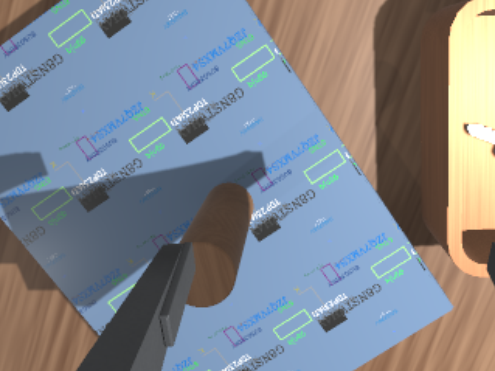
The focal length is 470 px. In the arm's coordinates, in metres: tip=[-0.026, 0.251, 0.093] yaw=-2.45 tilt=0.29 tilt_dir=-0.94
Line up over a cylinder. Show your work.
Cylinder: at (218, 242)
Where the gripper would land: (319, 164)
Error right in the image ≈ -0.037 m
Error up in the image ≈ -0.009 m
Image right, in the arm's axes = (cos(yaw), sin(yaw)) = (cos(-2.45), sin(-2.45)) = (-0.770, -0.638)
Image up, in the arm's axes = (-sin(yaw), cos(yaw)) = (0.638, -0.770)
Move = error right × image right + error up × image up = -0.037 × (-0.770, -0.638) + (-0.009) × (0.638, -0.770) = (0.023, 0.031) m
Goal = tip + move = (-0.026, 0.251) + (0.023, 0.031) = (-0.003, 0.282) m
Length of the move = √(0.023² + 0.031²) = 0.039 m
Already lined up (within 0.02 m)? 0.039 ≥ 0.02, so no
